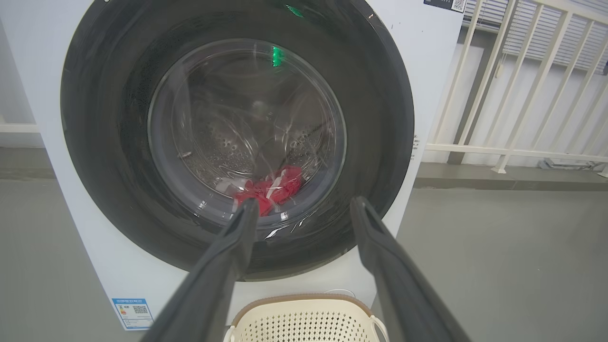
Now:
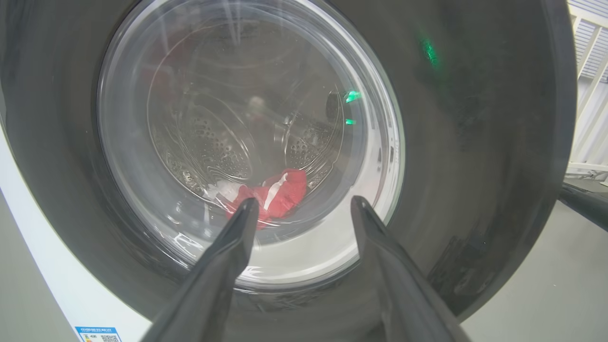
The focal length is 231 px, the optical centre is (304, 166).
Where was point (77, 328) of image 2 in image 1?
[113, 300]
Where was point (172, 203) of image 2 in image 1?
[195, 197]
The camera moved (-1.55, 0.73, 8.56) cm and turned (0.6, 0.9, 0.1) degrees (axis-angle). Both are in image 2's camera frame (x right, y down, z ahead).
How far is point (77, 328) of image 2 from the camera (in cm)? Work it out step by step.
Match in image 1: (113, 300)
Lens distortion: too large to triangulate
Depth ≈ 34.6 cm
